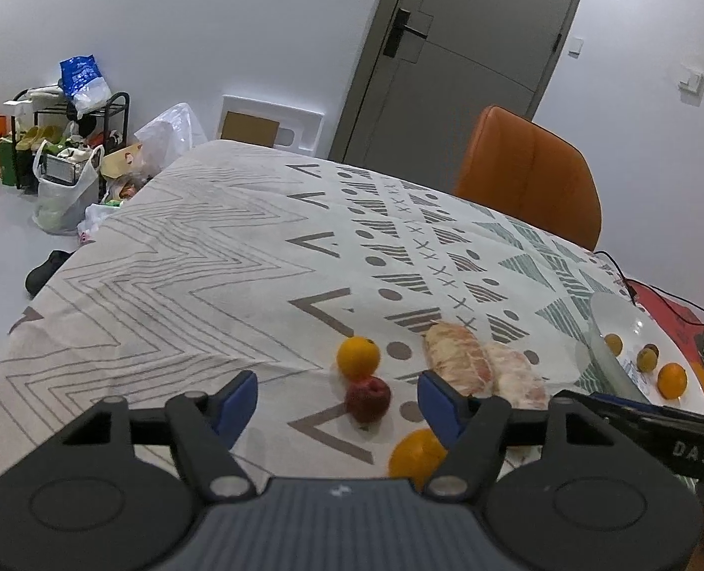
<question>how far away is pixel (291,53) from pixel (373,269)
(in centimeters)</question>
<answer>The distance is about 145.1cm.</answer>
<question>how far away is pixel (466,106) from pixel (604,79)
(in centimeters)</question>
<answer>The distance is about 66.8cm.</answer>
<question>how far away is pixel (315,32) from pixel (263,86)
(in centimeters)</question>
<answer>The distance is about 32.6cm.</answer>
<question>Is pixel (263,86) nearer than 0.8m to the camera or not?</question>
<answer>No.</answer>
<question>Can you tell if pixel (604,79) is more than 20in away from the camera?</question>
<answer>Yes.</answer>
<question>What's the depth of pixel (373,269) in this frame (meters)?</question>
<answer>Somewhere near 0.299m.</answer>
